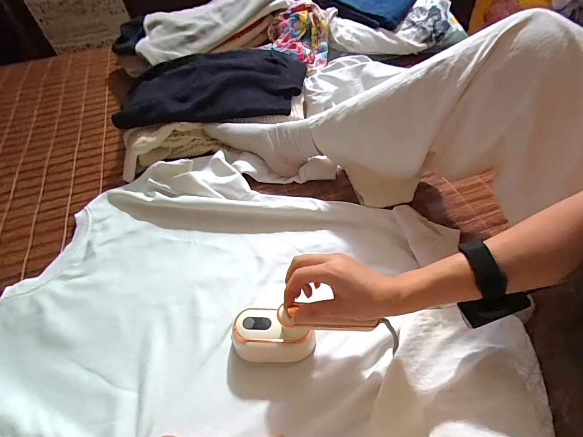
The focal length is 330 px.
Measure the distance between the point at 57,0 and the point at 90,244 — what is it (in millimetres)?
1214

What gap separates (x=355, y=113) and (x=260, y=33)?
59.8cm

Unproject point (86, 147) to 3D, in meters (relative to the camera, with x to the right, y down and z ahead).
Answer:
(-0.486, -0.167, 0.779)

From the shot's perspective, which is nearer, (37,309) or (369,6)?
(37,309)

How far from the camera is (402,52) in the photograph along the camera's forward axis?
3.003 ft

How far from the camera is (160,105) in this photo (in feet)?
2.170

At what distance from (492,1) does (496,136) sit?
1.000 metres

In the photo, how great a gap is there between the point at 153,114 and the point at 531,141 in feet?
2.114

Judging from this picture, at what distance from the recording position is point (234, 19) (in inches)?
37.68

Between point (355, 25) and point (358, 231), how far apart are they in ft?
2.121

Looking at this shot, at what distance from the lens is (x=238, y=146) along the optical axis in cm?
71.3

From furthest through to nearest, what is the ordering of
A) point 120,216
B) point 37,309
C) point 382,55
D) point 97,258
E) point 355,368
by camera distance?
point 382,55
point 120,216
point 97,258
point 37,309
point 355,368

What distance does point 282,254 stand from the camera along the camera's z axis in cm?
56.3

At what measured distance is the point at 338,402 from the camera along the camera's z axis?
0.423 meters

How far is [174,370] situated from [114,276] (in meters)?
0.198

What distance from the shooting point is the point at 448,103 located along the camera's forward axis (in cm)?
45.0

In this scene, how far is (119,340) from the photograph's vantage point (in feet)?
1.614

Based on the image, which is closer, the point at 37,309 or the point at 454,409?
the point at 454,409

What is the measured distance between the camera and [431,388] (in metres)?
0.408

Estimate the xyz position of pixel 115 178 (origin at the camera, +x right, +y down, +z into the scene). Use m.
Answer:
(-0.377, -0.085, 0.705)

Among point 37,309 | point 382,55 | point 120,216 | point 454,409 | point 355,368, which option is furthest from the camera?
point 382,55

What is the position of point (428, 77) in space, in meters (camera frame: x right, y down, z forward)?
(0.195, -0.201, 0.467)

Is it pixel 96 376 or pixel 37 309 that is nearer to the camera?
pixel 96 376
